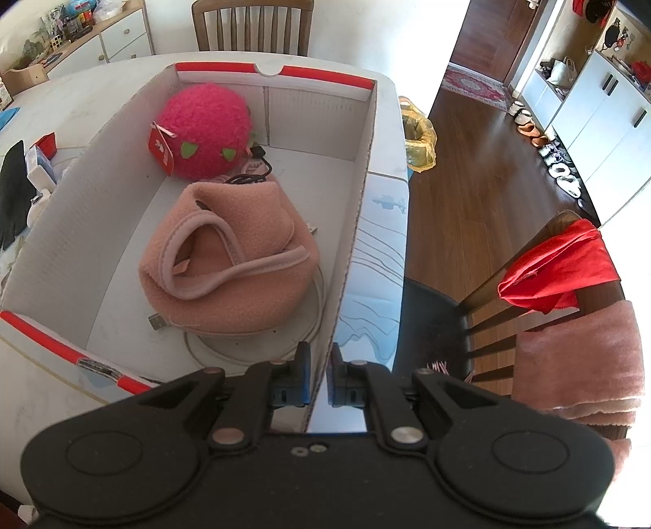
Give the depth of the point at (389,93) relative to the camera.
The distance between the camera and the point at (389,93) comes out to 40 cm.
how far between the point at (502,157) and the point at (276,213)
distance from the point at (502,157) to the point at (276,213) is roughly 192 cm
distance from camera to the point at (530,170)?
The distance from the camera to the point at (530,170) is 153 cm.
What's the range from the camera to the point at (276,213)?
The camera sees the point at (276,213) at a depth of 20 cm.
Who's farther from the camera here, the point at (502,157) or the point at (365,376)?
Looking at the point at (502,157) and the point at (365,376), the one further back is the point at (502,157).
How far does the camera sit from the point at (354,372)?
The depth of the point at (354,372) is 10 cm.
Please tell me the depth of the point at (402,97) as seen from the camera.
The point at (402,97) is at a depth of 111 cm.
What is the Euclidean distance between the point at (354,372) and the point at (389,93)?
Between the point at (354,372) and the point at (389,93), the distance is 45 cm.
